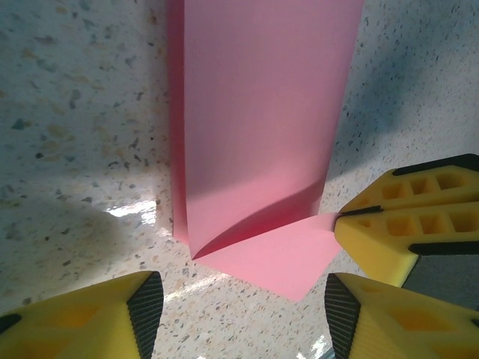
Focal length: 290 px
- Range to the pink paper @ (260, 66)?
- 10.8 centimetres
- Need to align with the pink paper @ (260, 66): what's my horizontal and vertical correction?
- Right by 0.6 centimetres / up by 6.1 centimetres
